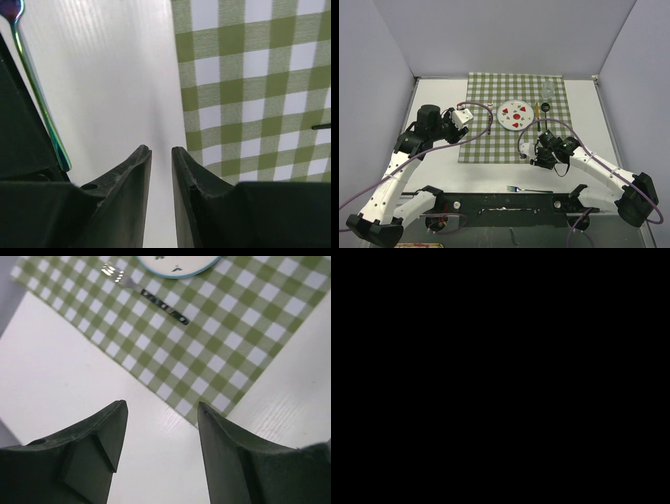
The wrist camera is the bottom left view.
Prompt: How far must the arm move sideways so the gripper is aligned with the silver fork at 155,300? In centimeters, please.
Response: 2.3 centimeters to the left

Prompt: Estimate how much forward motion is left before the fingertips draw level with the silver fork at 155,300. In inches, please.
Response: 11.4 inches

